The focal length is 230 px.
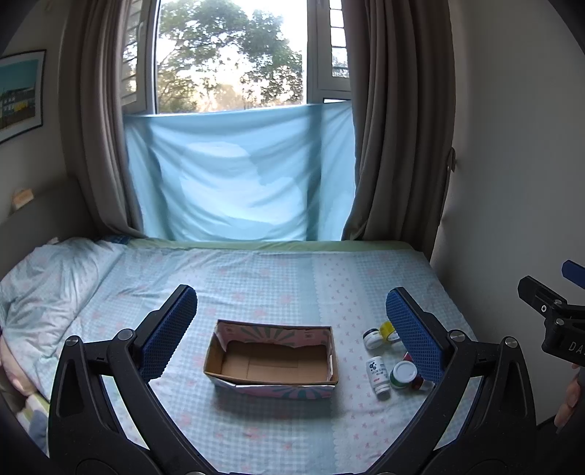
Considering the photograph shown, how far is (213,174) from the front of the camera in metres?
1.17

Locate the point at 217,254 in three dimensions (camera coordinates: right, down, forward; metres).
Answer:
(-0.356, 0.135, 1.022)

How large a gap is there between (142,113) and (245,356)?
4.711ft

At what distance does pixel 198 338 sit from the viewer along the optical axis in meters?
0.62

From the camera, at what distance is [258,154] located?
1114 millimetres

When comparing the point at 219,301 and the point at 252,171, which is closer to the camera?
the point at 219,301

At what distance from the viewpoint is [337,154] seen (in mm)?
1106

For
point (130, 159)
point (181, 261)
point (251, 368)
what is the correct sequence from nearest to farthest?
point (251, 368)
point (181, 261)
point (130, 159)

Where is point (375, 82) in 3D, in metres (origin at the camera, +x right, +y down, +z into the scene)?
(0.318, -0.549, 0.696)

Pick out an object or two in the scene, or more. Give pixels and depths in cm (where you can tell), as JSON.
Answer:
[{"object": "pillow", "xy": [48, 288]}, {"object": "empty open cardboard box", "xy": [272, 359], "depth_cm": 57.6}, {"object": "white-lidded jar", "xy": [403, 373], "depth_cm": 45.0}, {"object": "light blue checked sheet", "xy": [277, 277], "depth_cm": 89.1}, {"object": "blue cloth", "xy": [238, 182], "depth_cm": 118.9}, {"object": "white pill bottle", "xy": [378, 374], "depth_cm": 47.1}]

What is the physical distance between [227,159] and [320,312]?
87.9 cm

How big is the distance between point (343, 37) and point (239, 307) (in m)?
1.30

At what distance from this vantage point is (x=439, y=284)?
0.79 m

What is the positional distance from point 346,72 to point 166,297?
130.3 centimetres

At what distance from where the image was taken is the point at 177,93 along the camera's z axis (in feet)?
3.31

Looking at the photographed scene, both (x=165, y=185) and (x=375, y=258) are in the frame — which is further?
(x=165, y=185)

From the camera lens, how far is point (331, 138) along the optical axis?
107.2cm

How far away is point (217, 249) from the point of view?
1060mm
